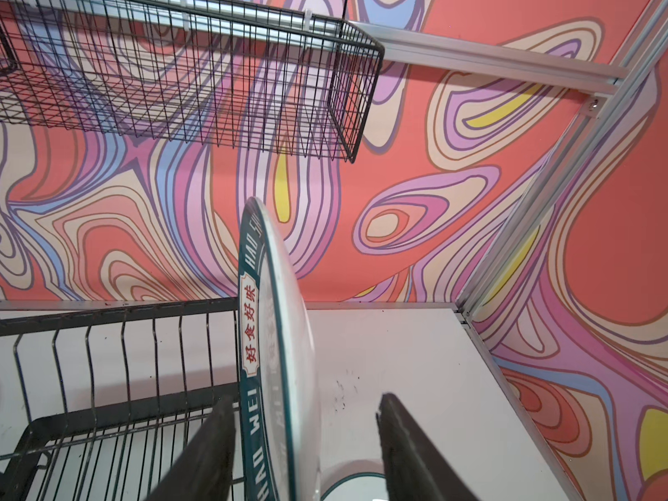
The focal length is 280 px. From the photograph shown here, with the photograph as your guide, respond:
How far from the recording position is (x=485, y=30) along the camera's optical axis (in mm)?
399

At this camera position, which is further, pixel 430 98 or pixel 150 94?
pixel 430 98

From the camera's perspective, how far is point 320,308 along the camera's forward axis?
1.995ft

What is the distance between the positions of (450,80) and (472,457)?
522mm

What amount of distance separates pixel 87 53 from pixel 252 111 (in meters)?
0.21

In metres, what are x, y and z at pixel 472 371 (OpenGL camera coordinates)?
(0.259, -0.214, -0.570)

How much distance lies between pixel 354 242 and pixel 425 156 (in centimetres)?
19.1

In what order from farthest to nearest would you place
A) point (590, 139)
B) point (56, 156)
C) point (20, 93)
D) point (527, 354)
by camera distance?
point (527, 354)
point (590, 139)
point (56, 156)
point (20, 93)

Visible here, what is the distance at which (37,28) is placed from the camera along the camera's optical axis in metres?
0.29

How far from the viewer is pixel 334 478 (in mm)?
386

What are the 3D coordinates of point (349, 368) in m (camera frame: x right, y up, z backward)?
(0.023, -0.198, -0.514)

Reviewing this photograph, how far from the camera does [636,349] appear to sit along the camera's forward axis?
0.44m

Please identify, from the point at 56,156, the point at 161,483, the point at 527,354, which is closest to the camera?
the point at 161,483

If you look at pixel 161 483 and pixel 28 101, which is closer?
pixel 161 483

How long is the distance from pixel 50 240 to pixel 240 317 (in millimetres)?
460

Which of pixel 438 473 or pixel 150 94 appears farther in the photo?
pixel 150 94

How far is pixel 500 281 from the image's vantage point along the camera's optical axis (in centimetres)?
65.2

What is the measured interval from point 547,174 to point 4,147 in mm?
851

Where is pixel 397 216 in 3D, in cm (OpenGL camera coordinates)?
(11.6, 6.0, -55.3)

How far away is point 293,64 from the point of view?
1.224 ft

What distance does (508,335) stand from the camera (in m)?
0.63

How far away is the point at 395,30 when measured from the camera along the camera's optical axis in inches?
13.35

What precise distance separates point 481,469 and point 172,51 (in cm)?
68.9
